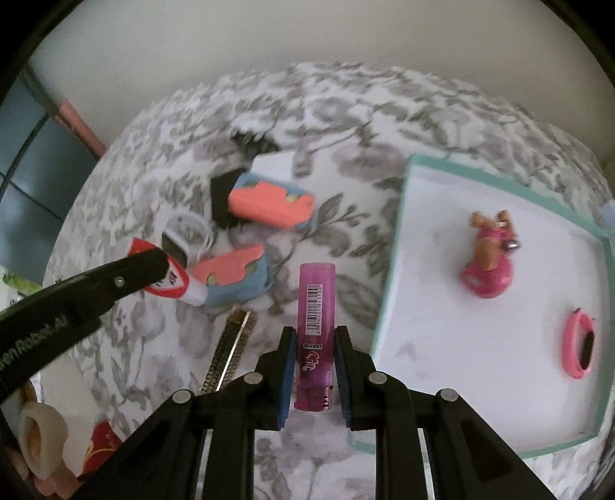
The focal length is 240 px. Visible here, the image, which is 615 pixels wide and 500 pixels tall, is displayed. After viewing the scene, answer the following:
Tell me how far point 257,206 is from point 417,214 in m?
0.134

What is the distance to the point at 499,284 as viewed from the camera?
0.404ft

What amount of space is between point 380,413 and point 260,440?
0.137 m

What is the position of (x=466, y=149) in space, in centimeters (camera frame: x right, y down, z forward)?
(17.5, -13.7, 19.9)

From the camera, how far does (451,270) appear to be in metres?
0.165

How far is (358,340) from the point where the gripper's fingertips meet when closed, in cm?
5.1

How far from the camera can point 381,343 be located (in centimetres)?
15.9

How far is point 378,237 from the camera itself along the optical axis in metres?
0.190

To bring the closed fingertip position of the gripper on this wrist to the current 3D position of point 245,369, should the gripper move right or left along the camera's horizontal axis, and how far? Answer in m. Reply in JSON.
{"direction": "left", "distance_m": 0.054}

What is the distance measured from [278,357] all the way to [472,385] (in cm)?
14.9

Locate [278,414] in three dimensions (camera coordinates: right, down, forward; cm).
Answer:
(-1.1, 4.7, 6.7)

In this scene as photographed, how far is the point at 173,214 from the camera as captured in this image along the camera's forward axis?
0.251m

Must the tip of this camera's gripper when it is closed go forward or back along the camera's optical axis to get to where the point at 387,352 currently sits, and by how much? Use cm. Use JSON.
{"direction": "forward", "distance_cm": 2.7}

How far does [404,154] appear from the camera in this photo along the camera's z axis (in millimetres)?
213

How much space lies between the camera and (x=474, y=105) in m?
0.226

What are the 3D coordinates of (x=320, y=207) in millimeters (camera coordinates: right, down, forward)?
(8, -58, 210)

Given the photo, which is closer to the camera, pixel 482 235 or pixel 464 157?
pixel 482 235

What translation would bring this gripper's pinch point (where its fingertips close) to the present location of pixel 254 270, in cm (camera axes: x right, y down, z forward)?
(-4.6, -3.7, 5.1)

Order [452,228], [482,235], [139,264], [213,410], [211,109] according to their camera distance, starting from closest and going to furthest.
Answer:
[213,410] → [139,264] → [482,235] → [452,228] → [211,109]

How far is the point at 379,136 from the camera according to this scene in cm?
22.7

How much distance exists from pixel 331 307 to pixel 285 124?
0.846 feet

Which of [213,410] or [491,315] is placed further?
[491,315]

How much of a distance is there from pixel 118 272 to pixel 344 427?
0.171 m

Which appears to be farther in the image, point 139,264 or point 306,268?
point 306,268

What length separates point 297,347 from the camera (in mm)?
119

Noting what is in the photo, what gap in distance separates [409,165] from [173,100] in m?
0.634

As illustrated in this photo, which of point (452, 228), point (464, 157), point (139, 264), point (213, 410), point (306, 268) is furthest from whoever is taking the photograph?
point (464, 157)
